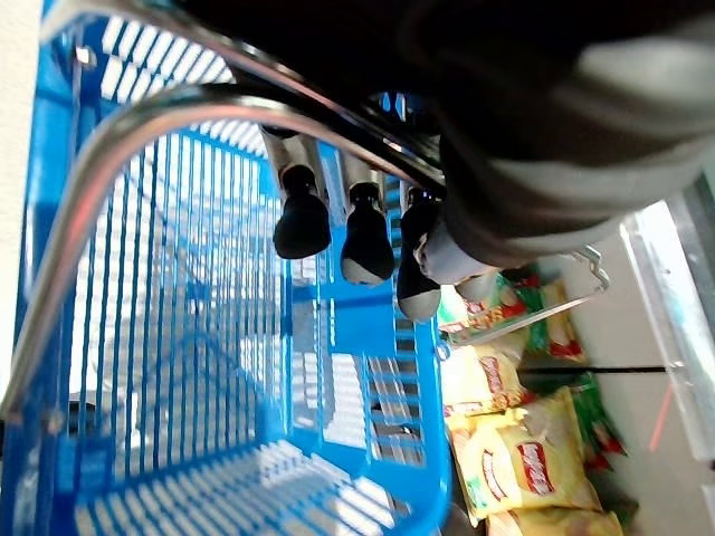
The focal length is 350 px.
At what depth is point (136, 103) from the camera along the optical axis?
0.075 m

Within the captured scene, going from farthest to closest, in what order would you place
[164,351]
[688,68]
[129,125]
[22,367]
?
[164,351]
[22,367]
[129,125]
[688,68]

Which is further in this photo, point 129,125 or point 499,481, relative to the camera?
point 499,481

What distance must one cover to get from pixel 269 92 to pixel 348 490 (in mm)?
323

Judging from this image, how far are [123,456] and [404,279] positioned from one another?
29.7 cm

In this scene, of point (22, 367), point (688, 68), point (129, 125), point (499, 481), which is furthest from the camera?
point (499, 481)

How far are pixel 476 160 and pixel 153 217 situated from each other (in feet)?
1.097

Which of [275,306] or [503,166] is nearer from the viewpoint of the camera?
[503,166]

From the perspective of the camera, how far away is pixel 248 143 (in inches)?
14.11

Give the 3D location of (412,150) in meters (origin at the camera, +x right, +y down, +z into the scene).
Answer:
(0.013, -0.036, 0.092)

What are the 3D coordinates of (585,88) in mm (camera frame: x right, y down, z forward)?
(29, -26, 46)

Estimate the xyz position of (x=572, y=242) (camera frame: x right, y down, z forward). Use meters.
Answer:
(0.043, -0.009, 0.072)

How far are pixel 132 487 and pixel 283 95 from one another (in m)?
0.334

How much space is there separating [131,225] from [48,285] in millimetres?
223

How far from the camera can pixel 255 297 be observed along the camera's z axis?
1.244ft

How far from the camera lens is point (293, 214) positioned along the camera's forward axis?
0.390 ft

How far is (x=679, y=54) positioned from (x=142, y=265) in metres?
0.356

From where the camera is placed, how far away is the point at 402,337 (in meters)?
0.326

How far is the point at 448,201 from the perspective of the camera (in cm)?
7.7

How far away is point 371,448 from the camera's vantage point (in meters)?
0.344

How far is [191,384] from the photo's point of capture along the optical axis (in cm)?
33.3

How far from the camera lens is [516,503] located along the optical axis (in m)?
0.659

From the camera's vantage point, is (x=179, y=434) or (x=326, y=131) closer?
(x=326, y=131)
